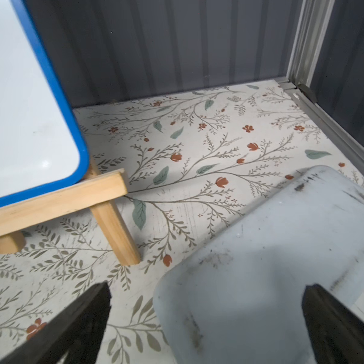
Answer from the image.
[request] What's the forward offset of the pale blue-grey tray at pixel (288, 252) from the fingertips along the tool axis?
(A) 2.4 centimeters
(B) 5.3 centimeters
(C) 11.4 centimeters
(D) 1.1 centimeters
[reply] B
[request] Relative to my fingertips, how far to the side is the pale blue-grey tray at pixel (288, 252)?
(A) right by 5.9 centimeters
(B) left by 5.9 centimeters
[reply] A
